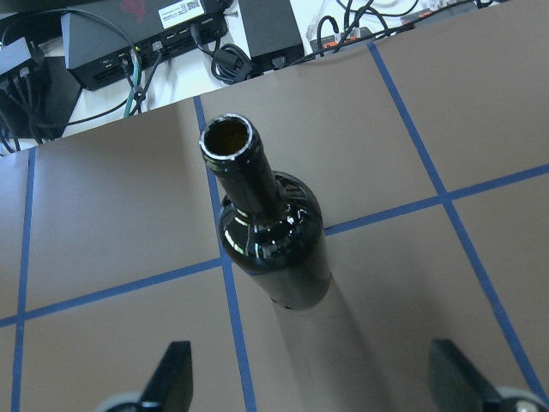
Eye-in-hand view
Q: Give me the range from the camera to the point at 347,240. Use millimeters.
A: Roughly 415mm
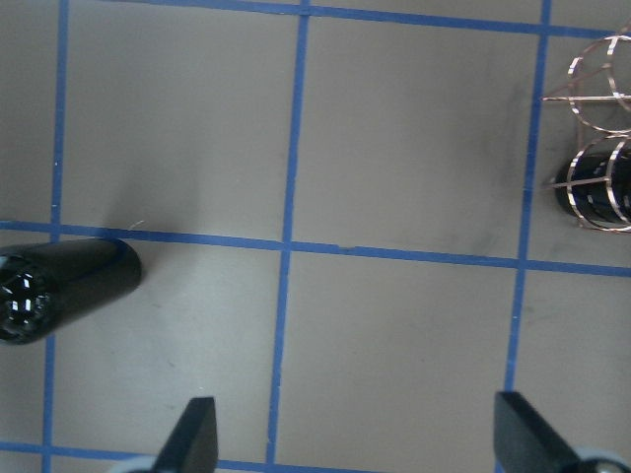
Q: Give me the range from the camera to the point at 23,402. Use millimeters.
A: Roughly 487mm
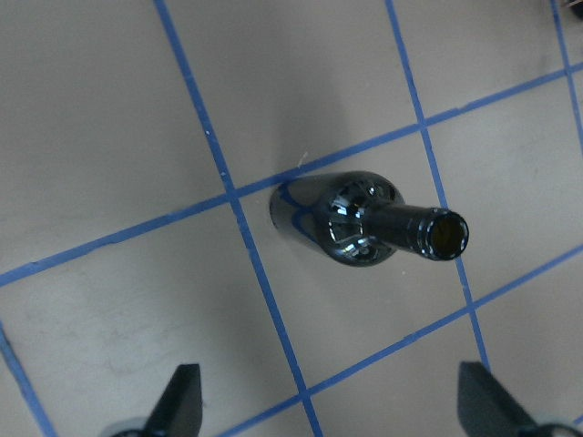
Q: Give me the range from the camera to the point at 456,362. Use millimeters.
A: Roughly 543mm
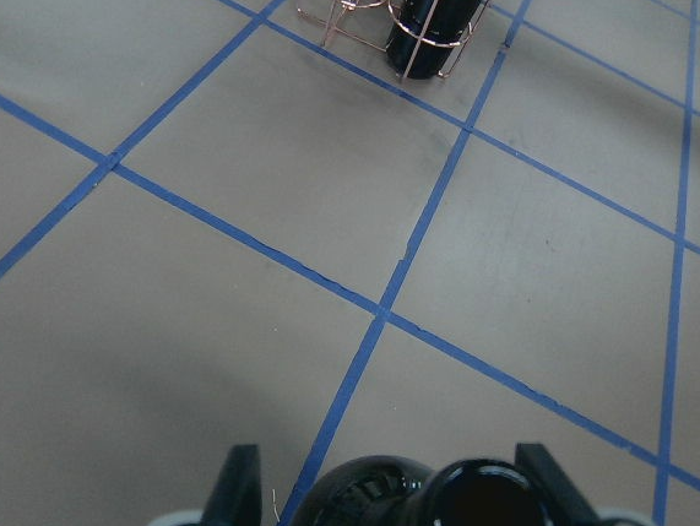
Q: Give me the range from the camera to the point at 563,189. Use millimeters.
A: Roughly 566mm
